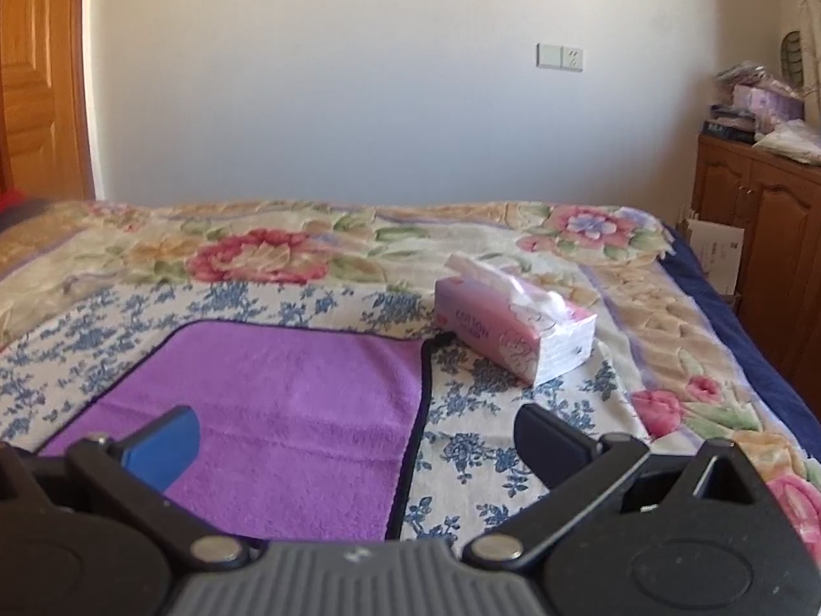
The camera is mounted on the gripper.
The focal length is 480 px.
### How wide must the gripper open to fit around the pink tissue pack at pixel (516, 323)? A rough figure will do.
around 0.08 m

